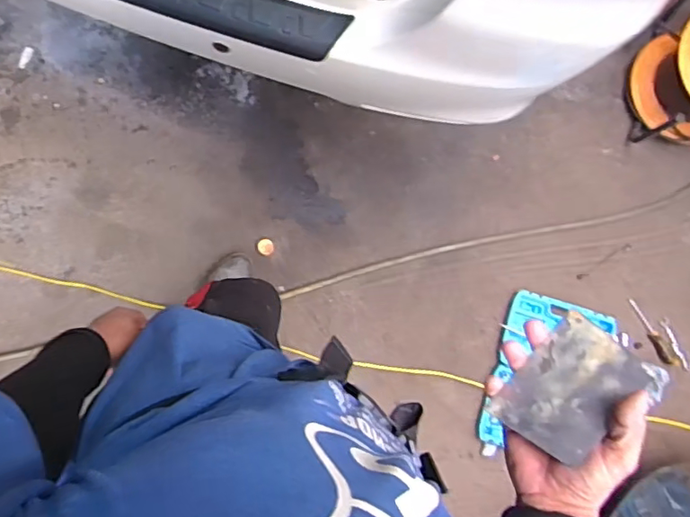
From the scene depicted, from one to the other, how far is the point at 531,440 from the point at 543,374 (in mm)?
60

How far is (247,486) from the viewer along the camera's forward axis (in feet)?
0.685

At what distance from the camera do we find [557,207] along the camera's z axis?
5.130ft

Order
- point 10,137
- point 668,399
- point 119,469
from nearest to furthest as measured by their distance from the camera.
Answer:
point 119,469 < point 10,137 < point 668,399

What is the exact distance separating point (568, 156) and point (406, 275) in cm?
54.7

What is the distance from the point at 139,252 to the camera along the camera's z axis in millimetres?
1346

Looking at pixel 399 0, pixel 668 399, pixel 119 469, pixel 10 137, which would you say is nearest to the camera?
pixel 119 469

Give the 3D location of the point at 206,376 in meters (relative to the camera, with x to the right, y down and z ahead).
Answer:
(-0.116, 0.097, 0.444)

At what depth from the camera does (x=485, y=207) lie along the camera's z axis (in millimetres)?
1517

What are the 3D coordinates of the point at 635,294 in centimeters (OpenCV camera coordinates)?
(78.6, 10.0, 163.0)

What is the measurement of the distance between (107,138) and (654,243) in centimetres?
150.3

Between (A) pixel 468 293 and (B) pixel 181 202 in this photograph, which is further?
(A) pixel 468 293

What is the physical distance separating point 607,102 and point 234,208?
1.043 m

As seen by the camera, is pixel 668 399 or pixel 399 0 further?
pixel 668 399

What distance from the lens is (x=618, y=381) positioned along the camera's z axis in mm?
487

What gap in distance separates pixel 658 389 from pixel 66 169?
1665 mm

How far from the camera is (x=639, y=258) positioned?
5.365 ft

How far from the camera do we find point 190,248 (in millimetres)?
1372

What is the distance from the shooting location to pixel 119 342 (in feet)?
1.852

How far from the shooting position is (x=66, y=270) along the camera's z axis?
1296 millimetres

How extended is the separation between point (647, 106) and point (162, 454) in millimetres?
1766

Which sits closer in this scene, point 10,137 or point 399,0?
point 399,0

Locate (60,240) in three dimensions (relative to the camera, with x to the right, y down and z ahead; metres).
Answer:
(-0.708, -0.045, 1.302)
